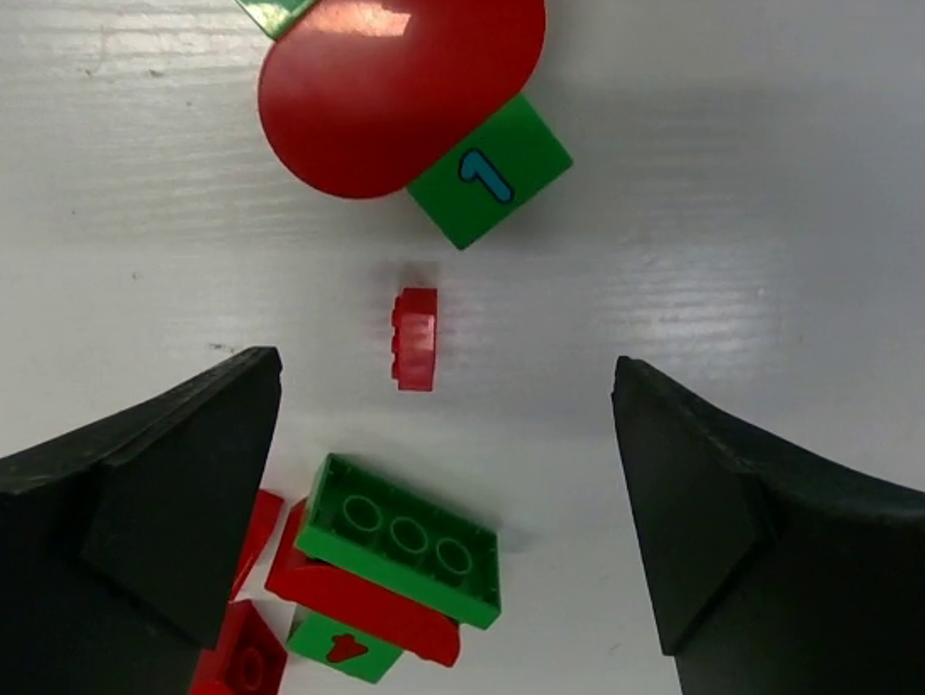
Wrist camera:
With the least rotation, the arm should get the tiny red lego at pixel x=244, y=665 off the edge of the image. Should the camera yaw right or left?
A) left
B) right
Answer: B
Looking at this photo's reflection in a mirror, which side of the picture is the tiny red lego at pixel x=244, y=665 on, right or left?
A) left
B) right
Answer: B
